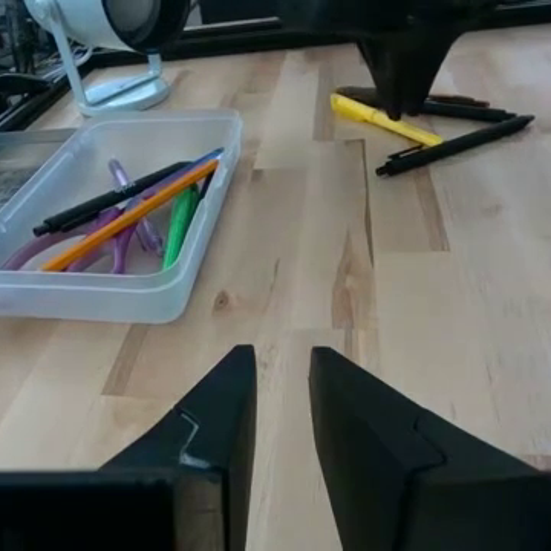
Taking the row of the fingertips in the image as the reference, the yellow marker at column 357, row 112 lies above it.
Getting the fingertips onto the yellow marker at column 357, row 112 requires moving 9.4 cm right, 4.5 cm up and 36.1 cm forward.
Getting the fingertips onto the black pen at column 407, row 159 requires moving 11.2 cm right, 1.5 cm up and 27.0 cm forward.
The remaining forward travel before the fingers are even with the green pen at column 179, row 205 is 23.2 cm.
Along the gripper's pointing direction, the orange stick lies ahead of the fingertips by 17.7 cm.
